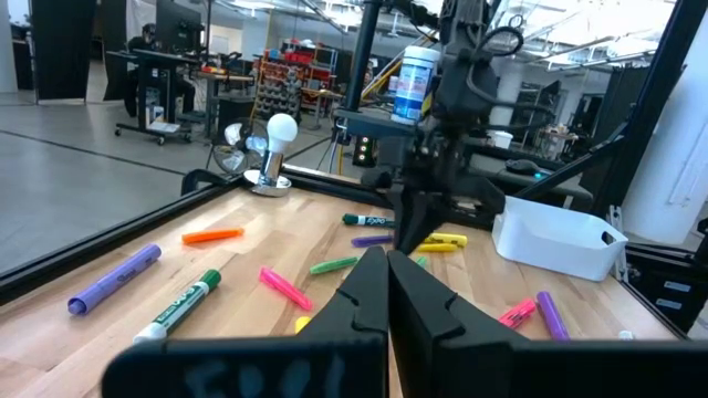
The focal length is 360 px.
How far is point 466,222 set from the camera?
0.57 m

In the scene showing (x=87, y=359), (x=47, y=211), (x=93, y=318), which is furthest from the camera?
(x=47, y=211)

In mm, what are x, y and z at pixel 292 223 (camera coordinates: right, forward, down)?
(-85, 472, 29)

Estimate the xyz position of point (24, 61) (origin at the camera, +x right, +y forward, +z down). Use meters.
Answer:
(-3.064, 3.275, -1.300)

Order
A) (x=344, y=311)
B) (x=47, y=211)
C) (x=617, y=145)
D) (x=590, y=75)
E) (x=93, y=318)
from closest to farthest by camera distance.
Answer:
(x=344, y=311)
(x=93, y=318)
(x=617, y=145)
(x=47, y=211)
(x=590, y=75)

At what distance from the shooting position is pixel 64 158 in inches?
91.07

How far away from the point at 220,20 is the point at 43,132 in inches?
78.43

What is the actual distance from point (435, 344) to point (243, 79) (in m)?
3.78

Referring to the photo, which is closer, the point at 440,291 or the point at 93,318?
the point at 440,291

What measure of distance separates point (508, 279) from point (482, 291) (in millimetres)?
54

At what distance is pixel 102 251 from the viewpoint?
0.35 metres

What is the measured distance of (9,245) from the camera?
146.2 cm

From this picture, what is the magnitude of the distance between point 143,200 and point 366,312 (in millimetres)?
2273

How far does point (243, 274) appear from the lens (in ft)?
1.17

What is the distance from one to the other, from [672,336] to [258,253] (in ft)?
1.51

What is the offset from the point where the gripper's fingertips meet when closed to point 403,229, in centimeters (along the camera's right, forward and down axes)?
(3.9, 27.6, 1.0)

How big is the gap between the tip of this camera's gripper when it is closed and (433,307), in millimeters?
41

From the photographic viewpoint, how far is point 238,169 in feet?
1.99

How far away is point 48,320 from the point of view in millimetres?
266

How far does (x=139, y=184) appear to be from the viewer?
2.17 metres

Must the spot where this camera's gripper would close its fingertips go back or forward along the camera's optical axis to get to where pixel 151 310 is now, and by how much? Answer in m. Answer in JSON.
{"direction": "forward", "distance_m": 0.183}

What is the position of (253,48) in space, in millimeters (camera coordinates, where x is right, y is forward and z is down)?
(-1097, 3785, -1637)

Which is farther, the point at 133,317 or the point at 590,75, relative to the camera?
the point at 590,75

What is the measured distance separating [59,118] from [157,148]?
1.04 metres

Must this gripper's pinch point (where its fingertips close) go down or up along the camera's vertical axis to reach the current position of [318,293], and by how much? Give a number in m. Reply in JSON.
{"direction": "down", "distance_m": 0.070}

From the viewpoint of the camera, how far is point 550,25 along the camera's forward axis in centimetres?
318.3

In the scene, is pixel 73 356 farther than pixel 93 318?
No
